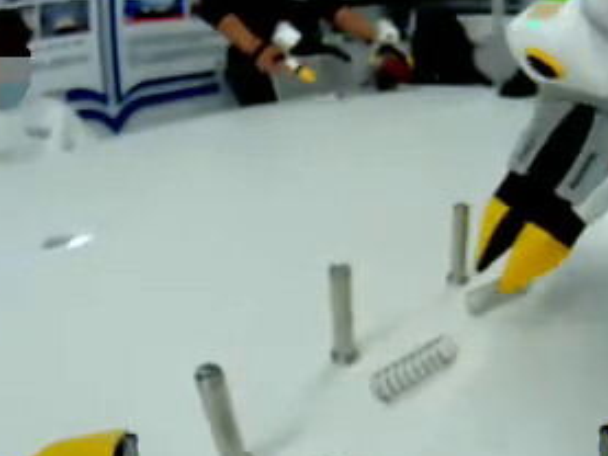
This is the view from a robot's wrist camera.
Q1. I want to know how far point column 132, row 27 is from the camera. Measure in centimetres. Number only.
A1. 216.5

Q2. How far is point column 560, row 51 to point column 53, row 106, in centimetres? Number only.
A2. 144.0

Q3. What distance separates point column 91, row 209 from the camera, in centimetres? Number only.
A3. 55.5

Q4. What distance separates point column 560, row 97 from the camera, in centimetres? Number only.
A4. 24.9

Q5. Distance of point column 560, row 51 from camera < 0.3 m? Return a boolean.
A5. true

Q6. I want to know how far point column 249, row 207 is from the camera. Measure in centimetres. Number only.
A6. 51.9

